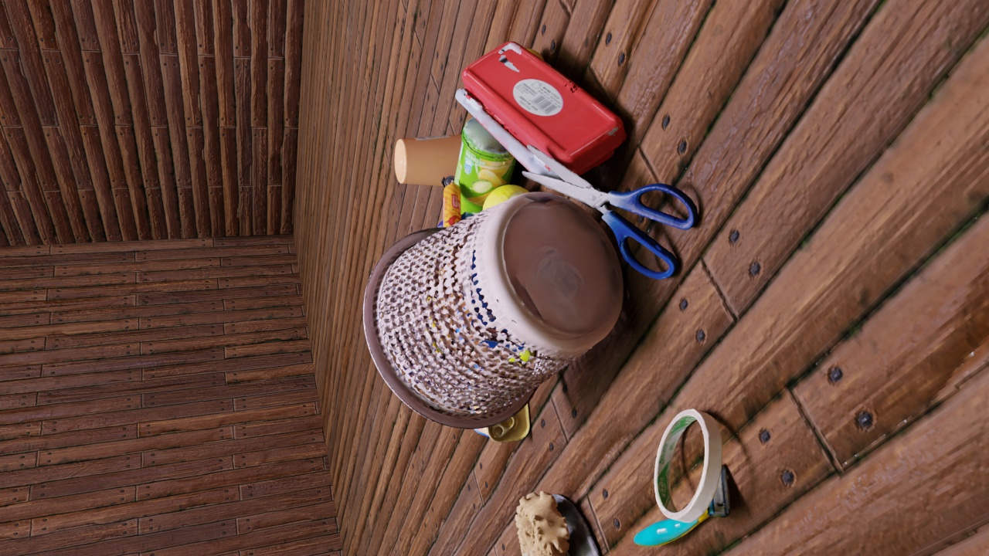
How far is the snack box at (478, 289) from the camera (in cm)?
83.5
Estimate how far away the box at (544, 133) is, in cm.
71.5
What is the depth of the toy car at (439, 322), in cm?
117.1
